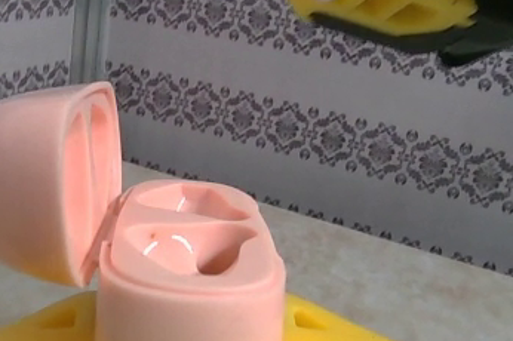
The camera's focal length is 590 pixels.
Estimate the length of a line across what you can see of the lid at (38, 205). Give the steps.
Actual size ≈ 2.4 cm
Endpoints: (38, 92), (38, 277)
Size in pixels = 277 - 92 = 185 px
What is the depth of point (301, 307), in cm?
8.3
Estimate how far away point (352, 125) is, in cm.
71.4
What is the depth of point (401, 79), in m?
0.679
